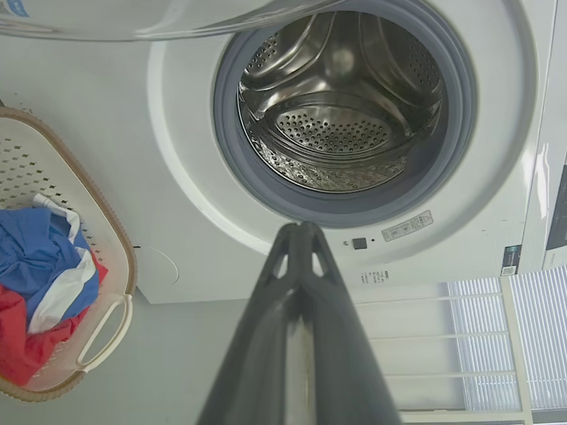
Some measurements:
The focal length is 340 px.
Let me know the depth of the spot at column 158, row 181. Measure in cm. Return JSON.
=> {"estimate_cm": 53.0}
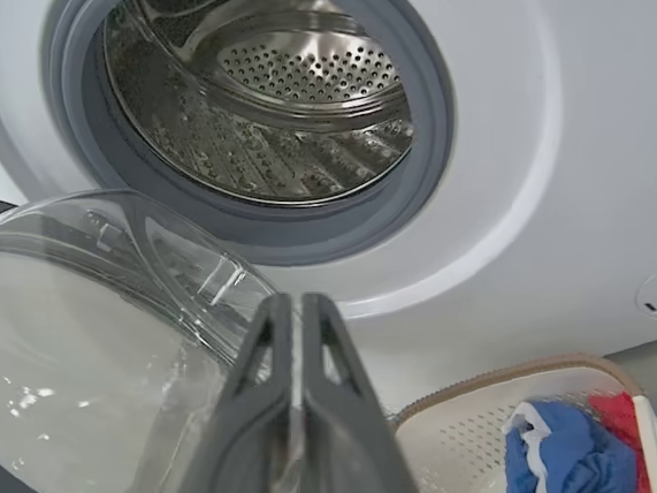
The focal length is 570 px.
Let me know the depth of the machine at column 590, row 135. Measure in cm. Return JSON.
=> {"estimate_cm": 42.3}
